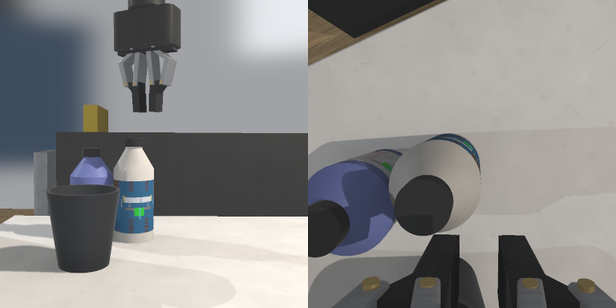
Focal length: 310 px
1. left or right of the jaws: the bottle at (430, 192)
Left.
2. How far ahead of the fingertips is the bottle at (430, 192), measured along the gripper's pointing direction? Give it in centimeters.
Roughly 3.9 cm.
